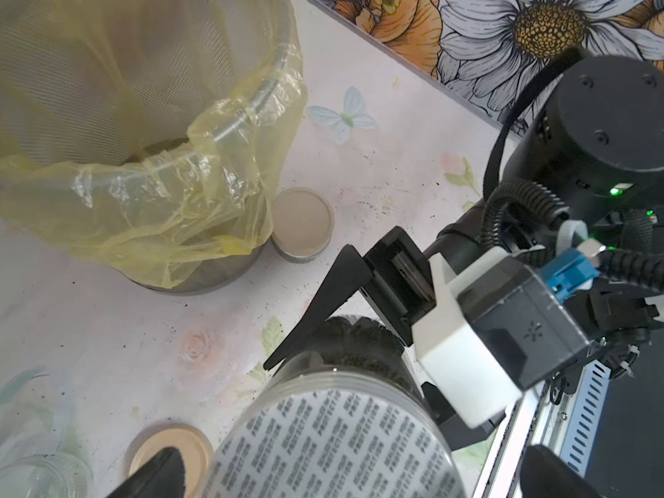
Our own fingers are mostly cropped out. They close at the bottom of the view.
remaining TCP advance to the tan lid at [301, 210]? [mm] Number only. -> 348
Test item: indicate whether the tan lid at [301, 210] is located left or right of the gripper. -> left
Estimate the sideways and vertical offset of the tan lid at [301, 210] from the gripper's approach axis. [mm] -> left by 69, then down by 42
